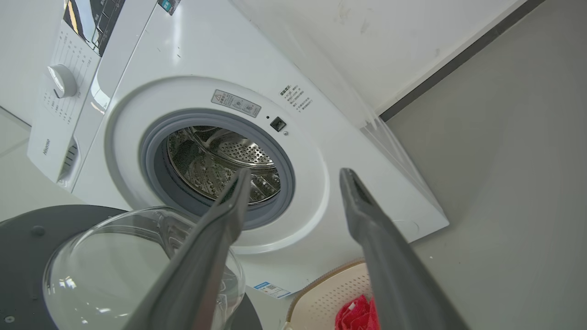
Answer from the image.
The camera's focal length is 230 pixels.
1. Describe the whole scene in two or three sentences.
A white front-loading washing machine stands with its round door open, showing the perforated metal interior, and it appears tilted in the frame. Two dark gripper fingers reach in from the bottom edge. Near the bottom is a light-coloured basket with something bright red inside, and a plain grey surface fills the right side.
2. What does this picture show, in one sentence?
A gripper's two fingers are in front of an open white front-loading washing machine, with a basket holding something red nearby.
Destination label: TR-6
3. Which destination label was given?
The destination label given is TR-6.
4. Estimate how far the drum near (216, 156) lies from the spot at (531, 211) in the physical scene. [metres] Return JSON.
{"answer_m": 0.945}
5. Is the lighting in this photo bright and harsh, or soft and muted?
Soft and muted
